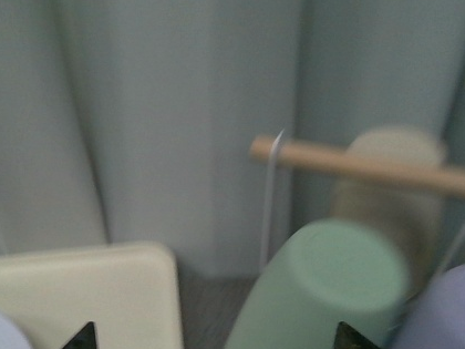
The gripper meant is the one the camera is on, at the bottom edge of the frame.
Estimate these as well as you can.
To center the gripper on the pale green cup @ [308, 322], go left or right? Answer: Going by the photo, right.
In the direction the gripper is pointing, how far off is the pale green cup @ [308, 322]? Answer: About 2.7 inches.
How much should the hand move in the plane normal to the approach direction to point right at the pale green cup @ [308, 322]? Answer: It's 2.0 inches to the right and 2.2 inches down.
